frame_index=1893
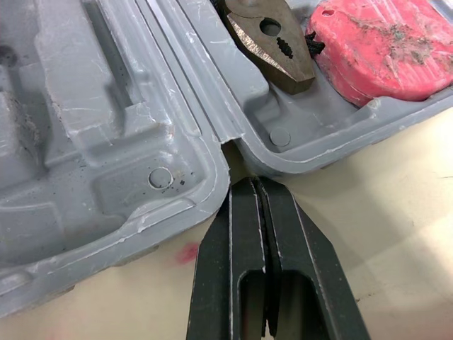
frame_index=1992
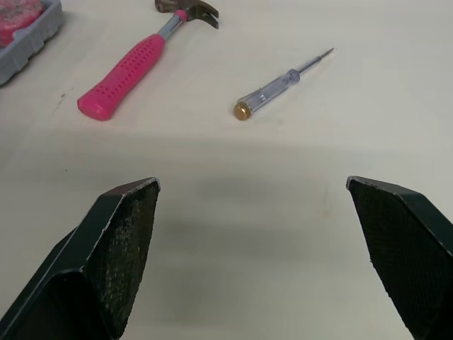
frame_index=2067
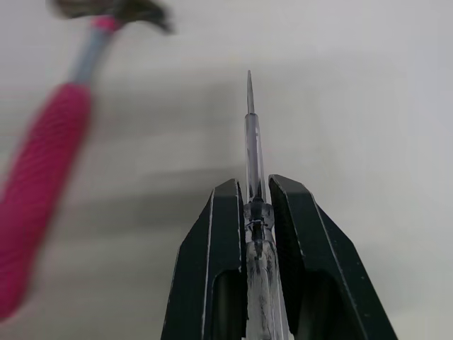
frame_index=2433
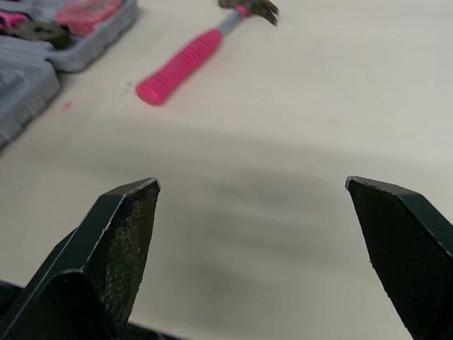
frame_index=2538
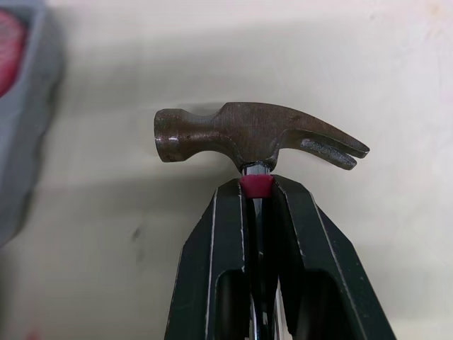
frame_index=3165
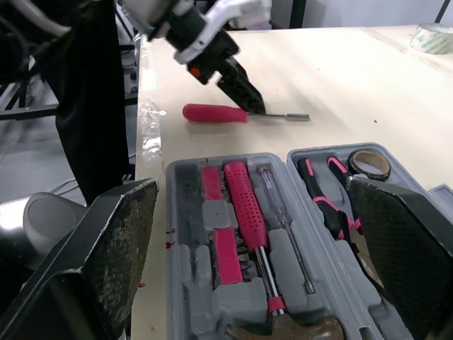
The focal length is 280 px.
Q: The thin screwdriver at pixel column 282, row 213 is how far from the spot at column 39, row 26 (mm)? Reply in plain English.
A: My estimate is 278mm.
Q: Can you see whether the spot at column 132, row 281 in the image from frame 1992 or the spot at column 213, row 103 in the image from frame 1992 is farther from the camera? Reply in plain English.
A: The spot at column 213, row 103 in the image from frame 1992 is further away.
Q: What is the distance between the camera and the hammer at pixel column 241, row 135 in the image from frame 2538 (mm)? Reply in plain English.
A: Looks like 98mm.
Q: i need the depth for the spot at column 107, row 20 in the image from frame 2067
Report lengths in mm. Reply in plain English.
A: That's 166mm.
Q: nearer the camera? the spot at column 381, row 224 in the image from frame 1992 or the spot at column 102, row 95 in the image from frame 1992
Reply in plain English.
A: It looks like the spot at column 381, row 224 in the image from frame 1992 is nearer.
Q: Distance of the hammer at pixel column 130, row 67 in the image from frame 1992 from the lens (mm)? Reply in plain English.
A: Approximately 220mm.
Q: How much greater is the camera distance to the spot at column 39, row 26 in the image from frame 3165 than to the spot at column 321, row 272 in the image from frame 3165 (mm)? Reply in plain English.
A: Something like 44mm.
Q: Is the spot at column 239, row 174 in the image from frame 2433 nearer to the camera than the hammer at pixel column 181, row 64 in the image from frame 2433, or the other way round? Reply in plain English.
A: That's the spot at column 239, row 174 in the image from frame 2433.
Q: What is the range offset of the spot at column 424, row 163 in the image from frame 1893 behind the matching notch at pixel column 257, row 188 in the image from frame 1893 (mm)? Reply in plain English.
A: Roughly 23mm.
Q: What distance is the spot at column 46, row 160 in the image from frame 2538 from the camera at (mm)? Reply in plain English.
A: The spot at column 46, row 160 in the image from frame 2538 sits about 116mm away.
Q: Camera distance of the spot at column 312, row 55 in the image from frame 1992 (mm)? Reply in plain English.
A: The camera is 256mm from the spot at column 312, row 55 in the image from frame 1992.
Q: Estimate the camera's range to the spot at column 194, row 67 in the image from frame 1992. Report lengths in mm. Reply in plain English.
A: 239mm or so.
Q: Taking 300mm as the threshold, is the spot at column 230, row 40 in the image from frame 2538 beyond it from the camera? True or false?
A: false
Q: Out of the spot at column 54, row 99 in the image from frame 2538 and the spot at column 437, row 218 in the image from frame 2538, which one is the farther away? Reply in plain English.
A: The spot at column 54, row 99 in the image from frame 2538, it's more distant.
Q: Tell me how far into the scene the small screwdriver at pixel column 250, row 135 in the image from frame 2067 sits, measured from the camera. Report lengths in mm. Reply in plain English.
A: 120mm or so.
